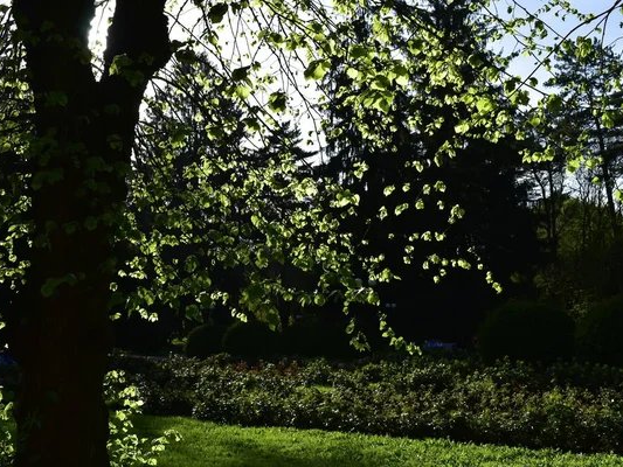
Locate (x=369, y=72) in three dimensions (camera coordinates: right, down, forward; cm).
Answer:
(25, -70, 331)

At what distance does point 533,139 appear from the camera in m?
5.91

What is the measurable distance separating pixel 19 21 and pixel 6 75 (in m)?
1.11

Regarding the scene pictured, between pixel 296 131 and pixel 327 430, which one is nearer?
pixel 296 131

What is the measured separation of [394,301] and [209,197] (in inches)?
888

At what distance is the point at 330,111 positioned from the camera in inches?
276

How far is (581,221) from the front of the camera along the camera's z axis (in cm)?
3642

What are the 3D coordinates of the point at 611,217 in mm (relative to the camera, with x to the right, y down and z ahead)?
(12948, -680, 33171)

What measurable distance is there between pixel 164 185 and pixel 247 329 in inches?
650

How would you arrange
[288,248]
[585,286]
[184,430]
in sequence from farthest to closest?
[585,286], [184,430], [288,248]

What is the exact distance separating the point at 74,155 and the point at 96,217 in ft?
1.04

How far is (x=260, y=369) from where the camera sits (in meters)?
18.2

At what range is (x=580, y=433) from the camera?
9.14m

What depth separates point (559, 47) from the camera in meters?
4.64

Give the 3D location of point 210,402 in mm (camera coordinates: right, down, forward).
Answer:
(-1546, 2596, 11717)

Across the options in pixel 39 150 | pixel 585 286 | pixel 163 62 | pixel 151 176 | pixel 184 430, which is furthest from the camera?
pixel 585 286

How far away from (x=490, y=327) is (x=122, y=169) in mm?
13936

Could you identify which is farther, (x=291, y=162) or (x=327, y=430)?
(x=327, y=430)

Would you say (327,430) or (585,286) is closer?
(327,430)

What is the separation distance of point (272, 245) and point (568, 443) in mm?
5998

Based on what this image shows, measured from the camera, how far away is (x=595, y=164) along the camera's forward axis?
4640mm

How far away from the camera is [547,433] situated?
30.1 feet

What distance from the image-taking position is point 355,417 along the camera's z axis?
34.0 feet
